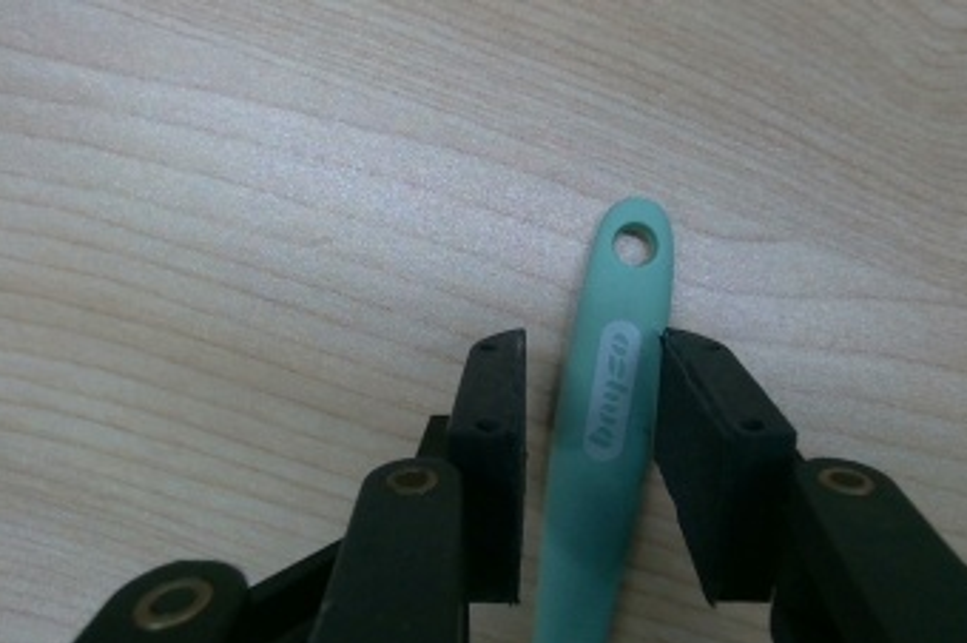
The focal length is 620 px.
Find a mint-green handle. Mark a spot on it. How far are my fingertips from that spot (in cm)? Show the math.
Where the fingertips would meet: pixel (591, 377), depth ~ 11.2 cm
Mint-green handle: pixel (612, 368), depth ~ 9.4 cm
Ahead = object depth - fingertip depth = 9.4 - 11.2 = -1.8 cm
Right of the fingertips ~ 0.2 cm
Down from the fingertips ~ -0.2 cm
Distance = sqrt(ahead**2 + right**2 + down**2) = sqrt((-1.8)**2 + 0.2**2 + (-0.2)**2) = 1.8 cm
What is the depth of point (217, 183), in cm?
11.8
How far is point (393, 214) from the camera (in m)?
0.118
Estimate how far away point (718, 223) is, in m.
0.118
